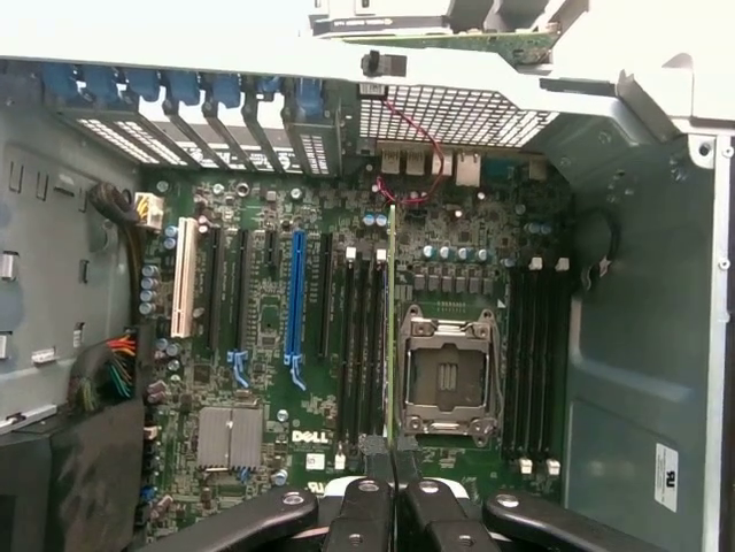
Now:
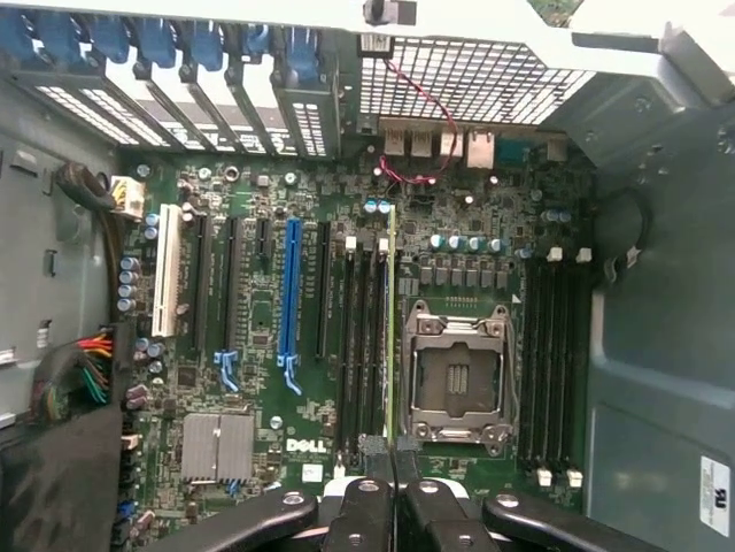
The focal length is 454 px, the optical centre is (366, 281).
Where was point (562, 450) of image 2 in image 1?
[542, 441]
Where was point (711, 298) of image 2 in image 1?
[665, 305]
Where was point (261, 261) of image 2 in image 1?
[269, 269]
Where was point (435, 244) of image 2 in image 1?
[428, 254]
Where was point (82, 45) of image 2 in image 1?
[118, 86]
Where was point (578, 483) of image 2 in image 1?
[556, 471]
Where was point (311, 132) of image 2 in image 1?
[316, 155]
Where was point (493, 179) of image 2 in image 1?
[480, 195]
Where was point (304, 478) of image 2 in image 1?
[308, 467]
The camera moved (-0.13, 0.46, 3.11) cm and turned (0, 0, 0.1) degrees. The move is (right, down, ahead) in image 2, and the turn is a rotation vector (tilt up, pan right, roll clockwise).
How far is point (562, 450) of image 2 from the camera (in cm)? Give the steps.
Same point in image 1: (542, 441)
Lens distortion: small
Corrected for the turn = (542, 441) rotated by (0, 0, -0.1) degrees = (542, 441)
Parallax in x = 542 − 562 = -20 px
Pixels from centre = 542 − 366 = 176 px
Depth = (focal length × move right − pixels from centre × move ahead) ÷ parallax = (454 × (-0.13) − 176 × 3.11) ÷ (-20) = (-59.02 − 547.36) ÷ (-20) = -606.38 ÷ (-20) = 30.3 cm
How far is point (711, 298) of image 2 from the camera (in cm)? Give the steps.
Same point in image 1: (665, 305)
Lens distortion: small
Corrected for the turn = (665, 305) rotated by (0, 0, -0.1) degrees = (665, 304)
Parallax in x = 665 − 711 = -46 px
Pixels from centre = 665 − 366 = 299 px
Depth = (focal length × move right − pixels from centre × move ahead) ÷ parallax = (454 × (-0.13) − 299 × 3.11) ÷ (-46) = (-59.02 − 929.89) ÷ (-46) = -988.91 ÷ (-46) = 21.5 cm
